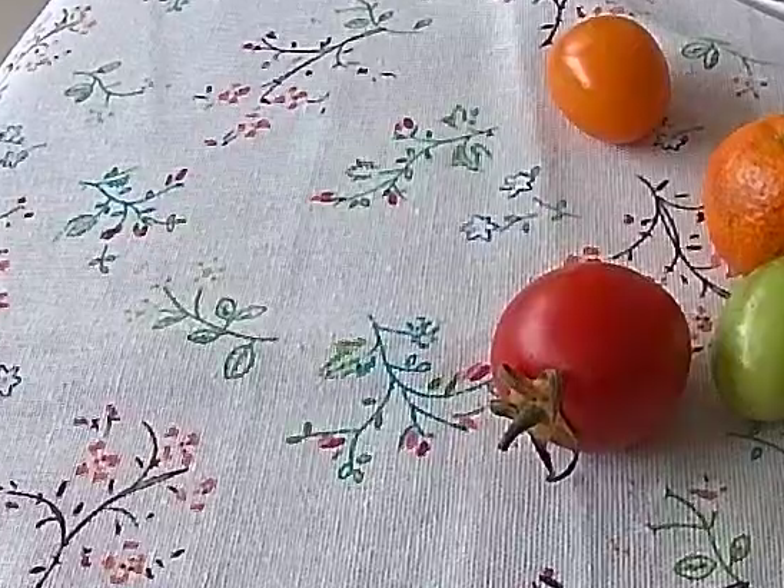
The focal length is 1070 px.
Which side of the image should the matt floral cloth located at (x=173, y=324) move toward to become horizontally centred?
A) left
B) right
B

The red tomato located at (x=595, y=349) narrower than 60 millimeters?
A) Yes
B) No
A

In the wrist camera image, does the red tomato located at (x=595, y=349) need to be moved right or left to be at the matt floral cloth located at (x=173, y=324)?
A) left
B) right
A

